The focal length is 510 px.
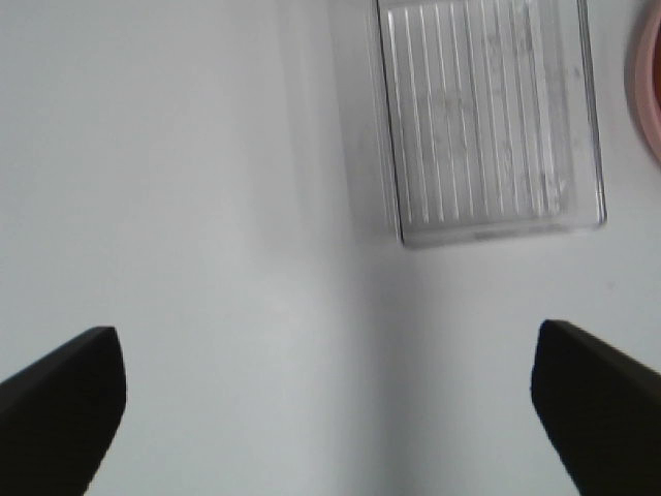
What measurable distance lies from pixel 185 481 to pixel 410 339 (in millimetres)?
196

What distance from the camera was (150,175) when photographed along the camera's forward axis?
373 millimetres

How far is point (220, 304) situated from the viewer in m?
0.377

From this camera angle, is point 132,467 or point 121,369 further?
point 132,467

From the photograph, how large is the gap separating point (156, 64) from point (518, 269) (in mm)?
305

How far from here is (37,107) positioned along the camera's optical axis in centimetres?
37.1

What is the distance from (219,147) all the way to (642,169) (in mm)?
312

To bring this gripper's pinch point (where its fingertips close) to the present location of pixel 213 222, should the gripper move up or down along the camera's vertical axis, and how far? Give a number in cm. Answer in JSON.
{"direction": "up", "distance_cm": 3.4}

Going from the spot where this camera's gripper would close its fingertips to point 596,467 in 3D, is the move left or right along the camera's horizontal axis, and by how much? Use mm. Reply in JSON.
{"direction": "right", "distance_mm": 51}

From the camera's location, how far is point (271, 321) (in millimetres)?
378

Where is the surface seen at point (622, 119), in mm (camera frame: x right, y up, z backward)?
(216, 78, -378)

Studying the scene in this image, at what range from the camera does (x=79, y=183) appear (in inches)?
14.67

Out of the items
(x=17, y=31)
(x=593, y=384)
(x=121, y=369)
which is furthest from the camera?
(x=17, y=31)

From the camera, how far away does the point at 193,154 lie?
14.70 inches

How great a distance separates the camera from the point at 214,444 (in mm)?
380

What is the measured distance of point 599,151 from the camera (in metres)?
0.379

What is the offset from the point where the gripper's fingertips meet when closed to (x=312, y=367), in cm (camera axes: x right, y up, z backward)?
(-1.2, -7.4, -25.8)

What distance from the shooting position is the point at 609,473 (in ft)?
0.308

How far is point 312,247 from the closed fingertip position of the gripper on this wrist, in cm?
25.7

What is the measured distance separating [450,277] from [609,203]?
0.424ft

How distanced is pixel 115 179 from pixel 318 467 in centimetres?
26.0

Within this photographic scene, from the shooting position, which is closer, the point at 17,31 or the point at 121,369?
the point at 121,369

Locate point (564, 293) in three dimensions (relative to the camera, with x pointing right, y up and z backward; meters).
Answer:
(0.175, -0.051, -0.381)

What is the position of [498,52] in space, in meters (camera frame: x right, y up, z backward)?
(0.124, 0.127, -0.376)

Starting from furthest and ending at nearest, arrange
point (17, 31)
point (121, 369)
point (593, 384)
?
point (17, 31), point (121, 369), point (593, 384)

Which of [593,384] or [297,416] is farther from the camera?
[297,416]
